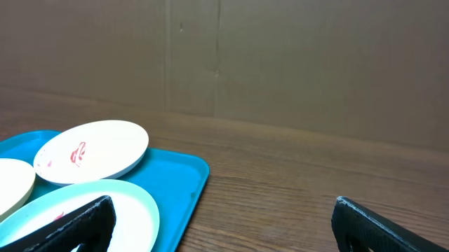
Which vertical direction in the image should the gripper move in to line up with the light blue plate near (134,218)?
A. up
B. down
B
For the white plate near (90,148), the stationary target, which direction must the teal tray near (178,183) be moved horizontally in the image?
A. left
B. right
A
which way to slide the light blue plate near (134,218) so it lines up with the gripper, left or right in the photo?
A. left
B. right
B
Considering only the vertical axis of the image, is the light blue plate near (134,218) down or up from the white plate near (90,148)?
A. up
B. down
B
